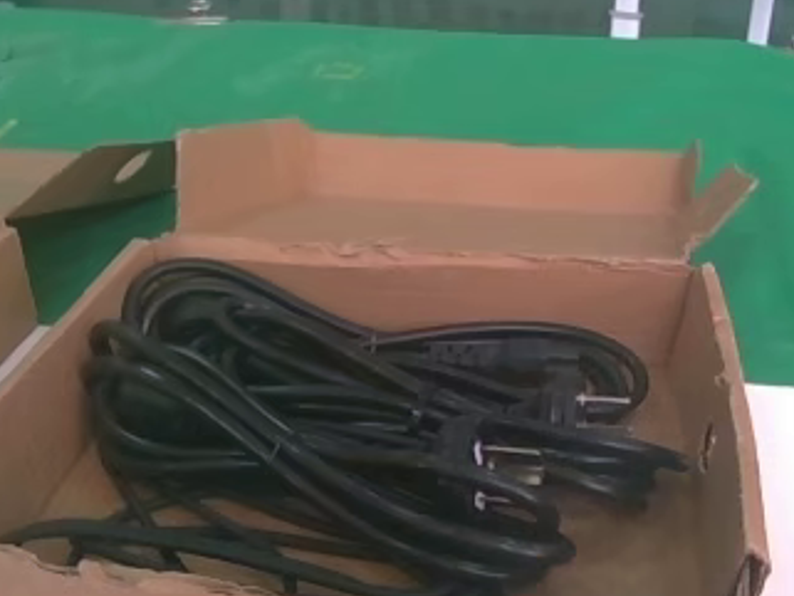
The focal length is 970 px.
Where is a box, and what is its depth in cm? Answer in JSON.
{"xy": [357, 211], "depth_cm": 56.5}
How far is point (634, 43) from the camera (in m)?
0.843
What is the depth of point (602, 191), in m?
0.569
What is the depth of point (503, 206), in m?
0.578
